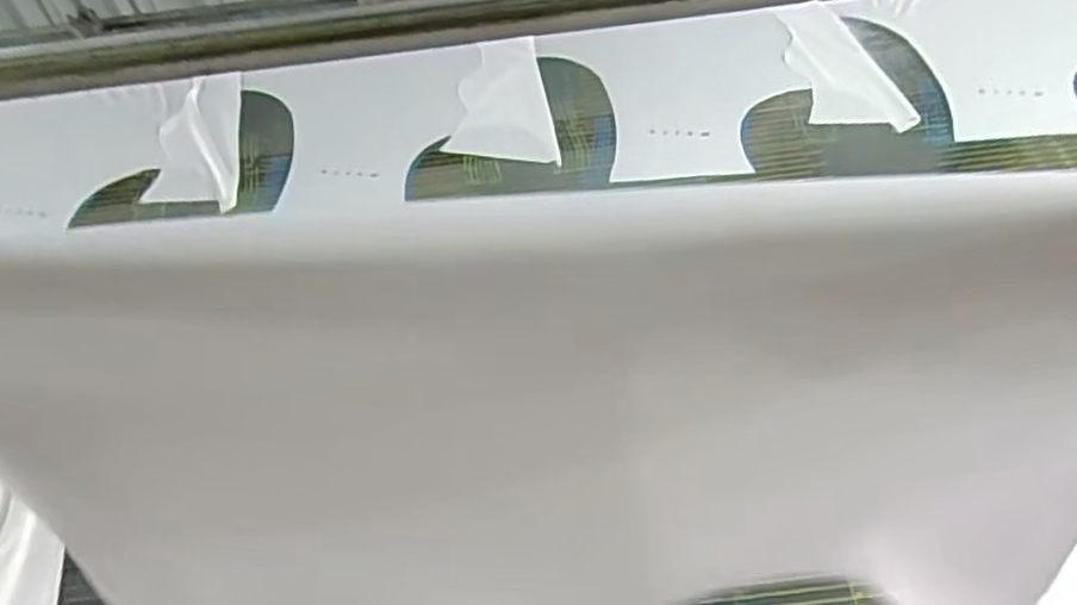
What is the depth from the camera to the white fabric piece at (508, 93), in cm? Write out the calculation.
Edges: (517, 37), (516, 161)
Physical size across the line of sight ≈ 15.9 cm
Size in the image = √((517 - 516)² + (161 - 37)²) = 124 px
Focal length ≈ 780 px
Distance = focal length × physical size / size in the image = 780 × 15.9 / 124 = 100.0 cm
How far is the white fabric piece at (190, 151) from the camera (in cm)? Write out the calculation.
Edges: (220, 74), (220, 213)
Physical size across the line of sight ≈ 18.2 cm
Size in the image = 213 - 74 = 139 px
Distance = focal length × physical size / size in the image = 780 × 18.2 / 139 = 102.1 cm
